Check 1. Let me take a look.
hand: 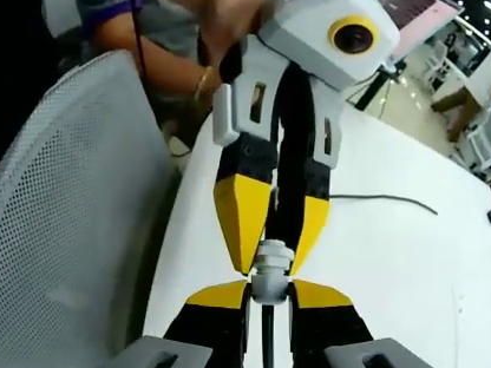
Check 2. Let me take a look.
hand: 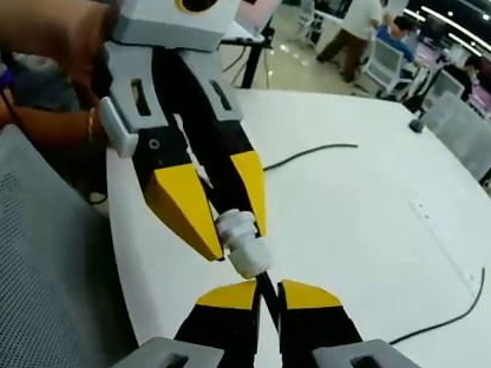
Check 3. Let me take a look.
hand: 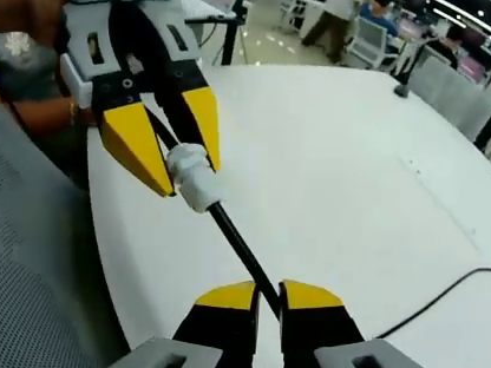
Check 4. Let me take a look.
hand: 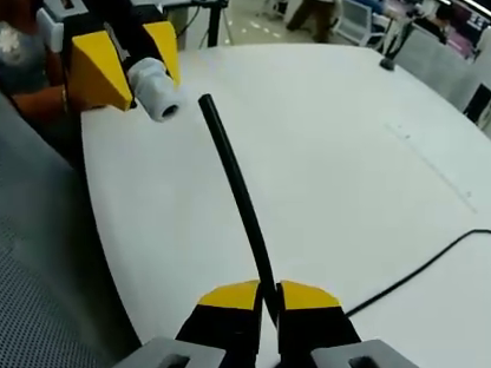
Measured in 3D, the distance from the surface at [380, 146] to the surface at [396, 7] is 3.651 meters.
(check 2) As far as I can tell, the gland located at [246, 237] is 0.113 meters from the camera.
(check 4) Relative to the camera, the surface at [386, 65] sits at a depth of 0.793 meters.
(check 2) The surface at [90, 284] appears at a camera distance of 0.242 meters.
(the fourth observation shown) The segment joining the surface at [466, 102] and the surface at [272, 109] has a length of 1.017 meters.
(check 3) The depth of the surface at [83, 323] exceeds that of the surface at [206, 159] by 0.075 meters.
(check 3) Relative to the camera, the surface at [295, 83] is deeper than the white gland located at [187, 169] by 0.526 meters.
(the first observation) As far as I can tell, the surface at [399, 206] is 0.442 meters from the camera.
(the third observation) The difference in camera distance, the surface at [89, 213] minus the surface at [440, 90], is -0.536 meters.
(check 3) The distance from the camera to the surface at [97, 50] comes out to 0.107 meters.
